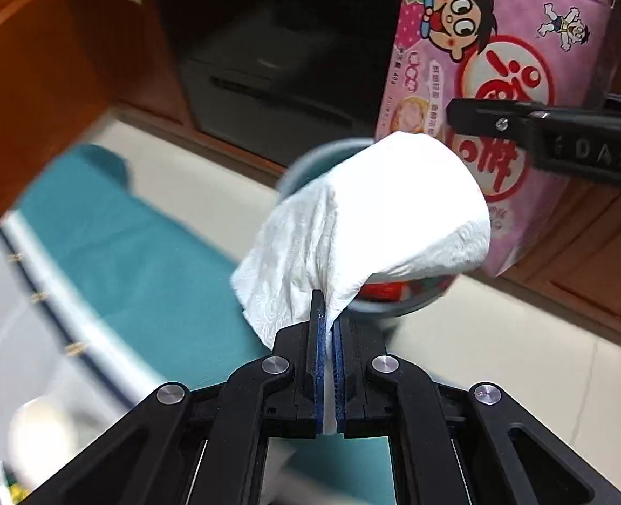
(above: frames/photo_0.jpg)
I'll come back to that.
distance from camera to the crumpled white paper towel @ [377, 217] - 13 centimeters.
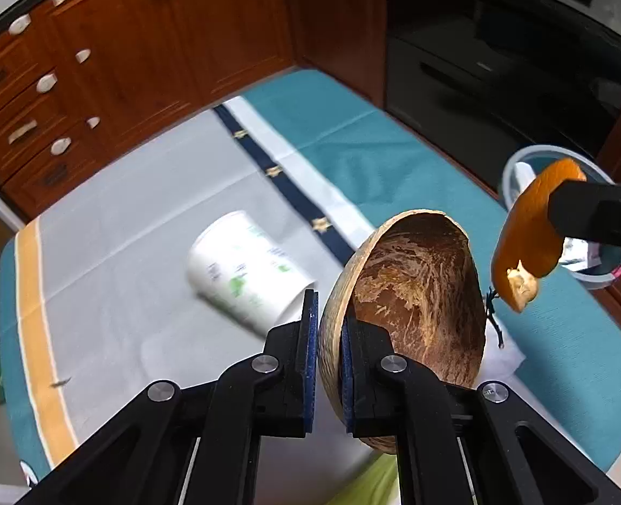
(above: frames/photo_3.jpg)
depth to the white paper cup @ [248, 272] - 23 centimeters.
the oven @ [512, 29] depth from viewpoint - 43 centimeters.
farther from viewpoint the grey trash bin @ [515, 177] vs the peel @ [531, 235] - The grey trash bin.
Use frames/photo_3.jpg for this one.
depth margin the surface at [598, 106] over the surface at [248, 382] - 29 centimeters.
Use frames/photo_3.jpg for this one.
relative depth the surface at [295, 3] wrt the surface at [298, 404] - 85 centimeters.
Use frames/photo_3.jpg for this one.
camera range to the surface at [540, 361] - 22 centimeters.
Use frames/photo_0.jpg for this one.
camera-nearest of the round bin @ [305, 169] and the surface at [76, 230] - The surface at [76, 230].
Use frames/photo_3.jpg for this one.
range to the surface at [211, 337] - 27 centimeters.
